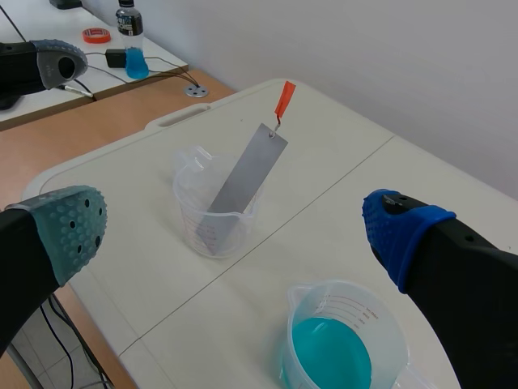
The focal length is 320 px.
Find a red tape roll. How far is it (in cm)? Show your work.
Pixel: (95, 34)
Opposite edges: (82, 36), (110, 36)
Span in pixels = 110 - 82 = 28 px
Real span ≈ 9.5 cm
Distance = focal length × real span / span in pixels = 320 × 9.5 / 28 = 108.6 cm
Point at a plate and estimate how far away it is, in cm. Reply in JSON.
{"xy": [244, 170], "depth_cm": 34.3}
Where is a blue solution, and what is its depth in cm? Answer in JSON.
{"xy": [336, 344], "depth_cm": 29.3}
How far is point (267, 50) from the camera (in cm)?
85.0
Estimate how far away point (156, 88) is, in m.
0.972
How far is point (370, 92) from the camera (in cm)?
71.3
